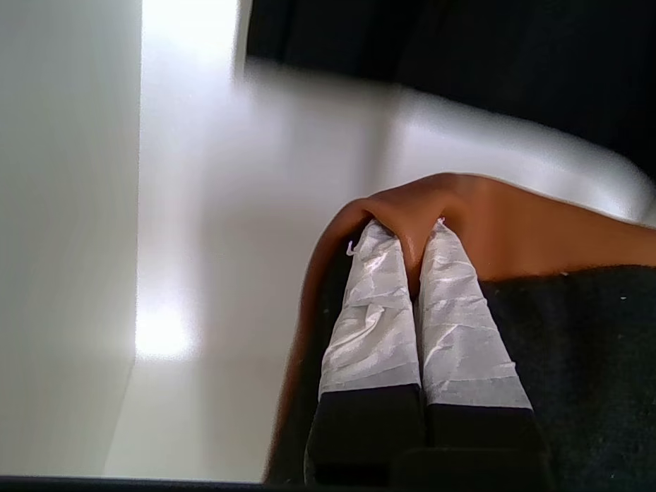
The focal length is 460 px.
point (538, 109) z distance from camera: 291 mm
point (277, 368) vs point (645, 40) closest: point (645, 40)
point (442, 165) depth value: 635 mm
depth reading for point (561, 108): 287 mm
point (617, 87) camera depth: 267 mm
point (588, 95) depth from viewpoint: 278 mm
